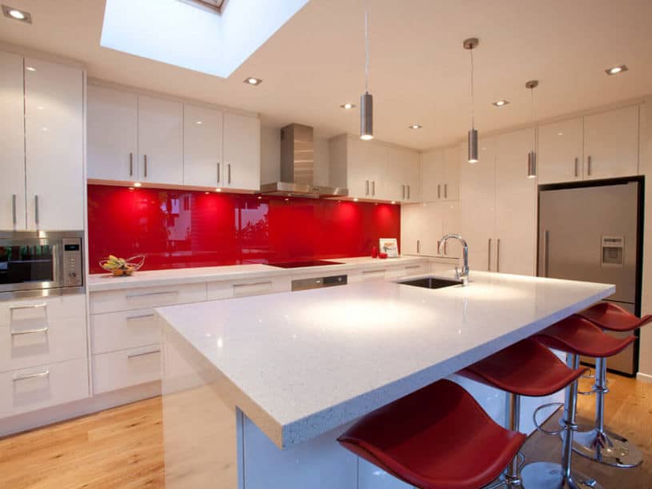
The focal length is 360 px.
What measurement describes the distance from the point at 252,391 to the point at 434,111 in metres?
3.25

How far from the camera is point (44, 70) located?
2.27 m

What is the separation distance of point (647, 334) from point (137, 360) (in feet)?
13.4

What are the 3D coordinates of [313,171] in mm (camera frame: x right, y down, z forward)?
(-141, -817, 4010)

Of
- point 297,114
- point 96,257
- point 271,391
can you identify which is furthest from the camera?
point 297,114

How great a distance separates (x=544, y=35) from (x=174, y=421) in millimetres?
2712

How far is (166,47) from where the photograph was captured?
8.03 feet

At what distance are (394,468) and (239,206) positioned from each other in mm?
3234

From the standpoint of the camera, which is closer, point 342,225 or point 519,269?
point 519,269

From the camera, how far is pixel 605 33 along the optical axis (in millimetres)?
2003

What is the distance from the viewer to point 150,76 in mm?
2652

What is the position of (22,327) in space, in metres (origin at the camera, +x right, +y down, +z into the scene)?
(-1.87, 0.51, 2.23)

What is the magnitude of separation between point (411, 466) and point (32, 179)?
8.63 feet

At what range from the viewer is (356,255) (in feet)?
15.7

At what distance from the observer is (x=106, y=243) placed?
299 centimetres

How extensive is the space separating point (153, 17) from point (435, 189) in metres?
3.60

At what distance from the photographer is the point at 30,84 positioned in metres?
2.23

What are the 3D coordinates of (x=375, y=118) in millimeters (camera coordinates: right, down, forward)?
(502, -1264, 3578)

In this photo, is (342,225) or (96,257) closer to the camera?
(96,257)

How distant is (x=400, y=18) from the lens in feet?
6.21

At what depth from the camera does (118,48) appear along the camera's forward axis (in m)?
2.27

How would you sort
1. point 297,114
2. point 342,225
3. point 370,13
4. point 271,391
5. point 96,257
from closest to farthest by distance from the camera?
point 271,391 < point 370,13 < point 96,257 < point 297,114 < point 342,225

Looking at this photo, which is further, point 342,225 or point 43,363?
point 342,225
